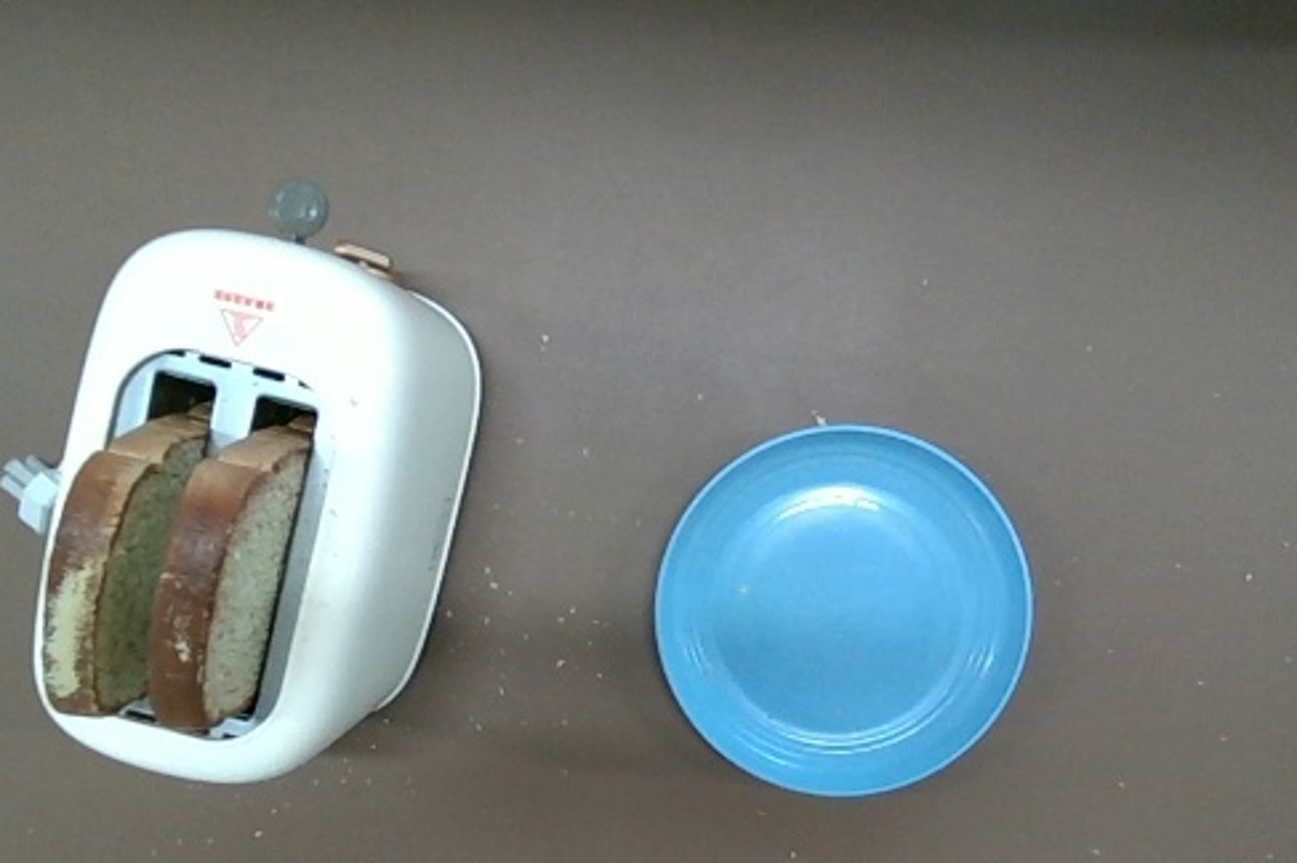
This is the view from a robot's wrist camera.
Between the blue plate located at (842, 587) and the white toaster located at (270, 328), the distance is 31.8 cm.
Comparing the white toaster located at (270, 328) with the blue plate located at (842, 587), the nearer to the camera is the white toaster.
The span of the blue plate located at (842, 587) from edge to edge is 19.8 cm.
